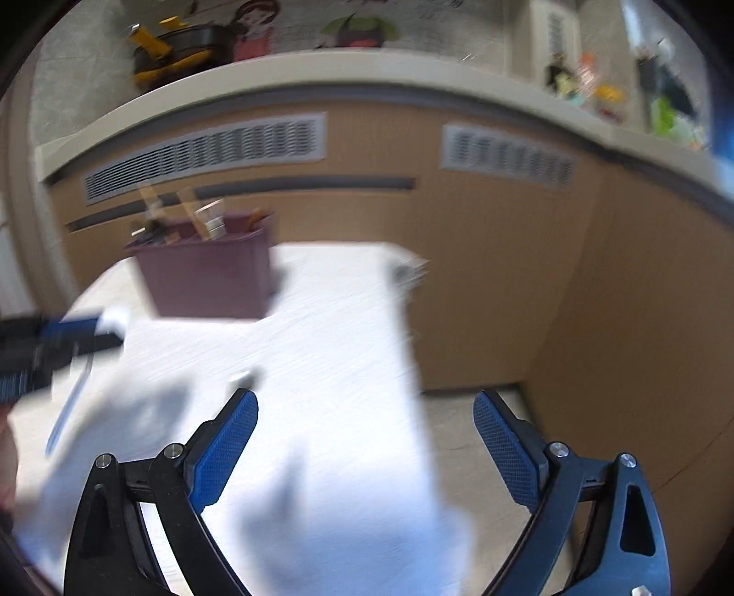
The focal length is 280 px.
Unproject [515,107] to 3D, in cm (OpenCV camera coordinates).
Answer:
(24.9, -33.9, 32.8)

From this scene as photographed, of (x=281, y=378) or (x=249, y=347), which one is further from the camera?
(x=249, y=347)

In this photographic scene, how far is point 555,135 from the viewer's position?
0.357 m

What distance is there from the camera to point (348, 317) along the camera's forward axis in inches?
12.53

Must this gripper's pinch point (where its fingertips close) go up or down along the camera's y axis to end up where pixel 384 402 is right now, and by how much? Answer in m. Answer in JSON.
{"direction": "down", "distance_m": 0.040}

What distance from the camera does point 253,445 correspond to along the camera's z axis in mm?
187

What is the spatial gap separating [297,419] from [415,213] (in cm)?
38.5

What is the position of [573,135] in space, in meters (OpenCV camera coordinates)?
(0.398, -0.338, 0.349)

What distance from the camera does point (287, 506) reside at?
0.151 m

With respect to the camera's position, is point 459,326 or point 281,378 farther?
point 459,326

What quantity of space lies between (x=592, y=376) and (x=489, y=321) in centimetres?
29.0

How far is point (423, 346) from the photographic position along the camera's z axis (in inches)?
25.53

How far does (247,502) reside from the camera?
0.149m

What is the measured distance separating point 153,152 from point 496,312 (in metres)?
0.795

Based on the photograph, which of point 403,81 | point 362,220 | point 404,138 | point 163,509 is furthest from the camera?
point 362,220

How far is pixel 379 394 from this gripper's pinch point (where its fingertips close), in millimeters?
113

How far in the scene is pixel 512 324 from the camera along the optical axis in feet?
2.021

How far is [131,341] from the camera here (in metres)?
0.263

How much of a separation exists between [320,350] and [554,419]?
2.235ft

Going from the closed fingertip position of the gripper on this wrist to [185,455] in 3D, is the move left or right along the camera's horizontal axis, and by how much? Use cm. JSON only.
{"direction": "left", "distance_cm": 5.6}

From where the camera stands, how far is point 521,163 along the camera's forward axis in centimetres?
39.7

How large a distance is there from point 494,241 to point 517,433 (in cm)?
49.2

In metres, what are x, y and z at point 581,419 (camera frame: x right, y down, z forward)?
(0.513, 0.257, 0.489)

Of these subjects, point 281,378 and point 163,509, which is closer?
point 163,509

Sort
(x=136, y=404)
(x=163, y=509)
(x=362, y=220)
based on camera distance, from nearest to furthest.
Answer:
(x=163, y=509), (x=136, y=404), (x=362, y=220)

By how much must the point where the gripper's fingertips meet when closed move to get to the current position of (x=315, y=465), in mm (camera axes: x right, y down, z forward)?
(-37, 74, 50)

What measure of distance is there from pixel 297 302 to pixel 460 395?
2.346 feet
